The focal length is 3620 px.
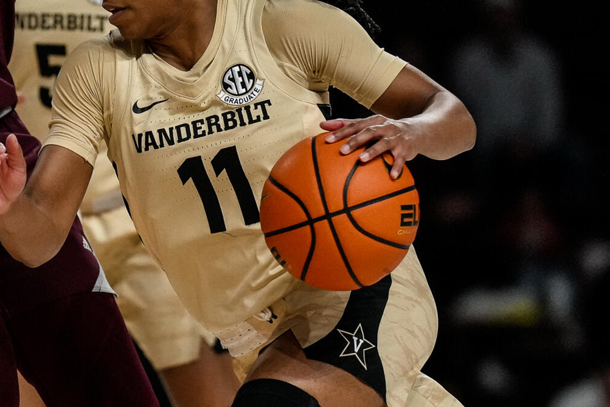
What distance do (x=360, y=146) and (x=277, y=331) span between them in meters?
0.66

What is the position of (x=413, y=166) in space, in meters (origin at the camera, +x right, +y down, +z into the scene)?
(0.70, -0.23, 23.19)

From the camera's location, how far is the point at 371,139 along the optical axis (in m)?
6.63

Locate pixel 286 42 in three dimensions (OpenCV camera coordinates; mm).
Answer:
(-37, -318, 7168)

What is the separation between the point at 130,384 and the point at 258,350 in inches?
10.7

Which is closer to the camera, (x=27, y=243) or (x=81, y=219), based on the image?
(x=27, y=243)

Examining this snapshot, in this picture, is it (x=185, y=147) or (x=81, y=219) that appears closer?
(x=185, y=147)

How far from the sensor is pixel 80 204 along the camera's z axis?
7.72 metres

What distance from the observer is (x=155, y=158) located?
277 inches

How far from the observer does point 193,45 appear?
23.5 feet

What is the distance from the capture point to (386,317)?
7.00 meters

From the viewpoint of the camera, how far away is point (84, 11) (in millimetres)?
9608

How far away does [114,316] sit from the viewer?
7.36 m

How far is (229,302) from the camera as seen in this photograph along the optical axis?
7.11 meters

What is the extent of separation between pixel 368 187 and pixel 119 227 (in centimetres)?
336

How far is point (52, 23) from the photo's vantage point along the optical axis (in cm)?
957

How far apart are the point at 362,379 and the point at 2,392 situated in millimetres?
685

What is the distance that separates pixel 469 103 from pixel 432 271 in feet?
11.1

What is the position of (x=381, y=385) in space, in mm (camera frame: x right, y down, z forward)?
(144, 345, 6854)

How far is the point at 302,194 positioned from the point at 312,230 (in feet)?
0.22
